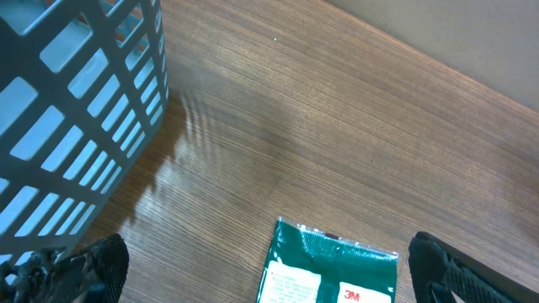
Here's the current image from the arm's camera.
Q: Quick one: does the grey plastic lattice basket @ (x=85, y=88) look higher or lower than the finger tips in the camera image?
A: Higher.
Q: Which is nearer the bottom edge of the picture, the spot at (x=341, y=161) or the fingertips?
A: The fingertips.
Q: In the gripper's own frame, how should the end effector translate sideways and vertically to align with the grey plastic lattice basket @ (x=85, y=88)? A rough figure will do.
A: 0.10 metres to the left, 0.04 metres up.
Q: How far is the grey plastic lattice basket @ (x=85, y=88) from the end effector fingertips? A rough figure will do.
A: About 0.13 metres.
